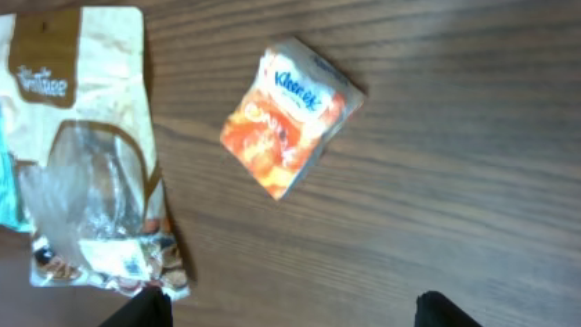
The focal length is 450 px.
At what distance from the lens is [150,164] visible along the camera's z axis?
33.3cm

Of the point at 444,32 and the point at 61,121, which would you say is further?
the point at 61,121

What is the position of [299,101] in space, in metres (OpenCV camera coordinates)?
(0.005, -0.030, 0.220)

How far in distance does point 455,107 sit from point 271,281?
18.6 centimetres

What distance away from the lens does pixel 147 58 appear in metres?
0.299

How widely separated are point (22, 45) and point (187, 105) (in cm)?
12.8

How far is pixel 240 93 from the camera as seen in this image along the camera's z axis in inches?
10.78

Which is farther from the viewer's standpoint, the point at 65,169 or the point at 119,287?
the point at 119,287

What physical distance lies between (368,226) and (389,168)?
0.140 ft

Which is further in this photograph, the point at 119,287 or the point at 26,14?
the point at 119,287

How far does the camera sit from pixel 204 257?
0.356 meters

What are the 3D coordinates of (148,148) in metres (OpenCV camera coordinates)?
(-0.102, -0.011, 0.328)

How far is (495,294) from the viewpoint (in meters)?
0.246

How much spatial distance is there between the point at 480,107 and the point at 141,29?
208mm

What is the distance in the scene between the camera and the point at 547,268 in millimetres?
225

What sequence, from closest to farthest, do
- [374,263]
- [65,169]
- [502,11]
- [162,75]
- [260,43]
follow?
[502,11] → [260,43] → [374,263] → [162,75] → [65,169]

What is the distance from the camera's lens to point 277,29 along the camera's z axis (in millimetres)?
244

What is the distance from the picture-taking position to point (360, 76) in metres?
0.233

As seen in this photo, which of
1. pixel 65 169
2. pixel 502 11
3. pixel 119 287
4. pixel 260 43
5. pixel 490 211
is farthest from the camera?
pixel 119 287

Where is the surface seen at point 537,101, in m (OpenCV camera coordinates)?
(0.111, -0.028, 0.197)

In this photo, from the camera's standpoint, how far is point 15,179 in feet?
1.301

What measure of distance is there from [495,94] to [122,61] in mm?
222

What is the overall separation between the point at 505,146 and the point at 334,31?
102mm
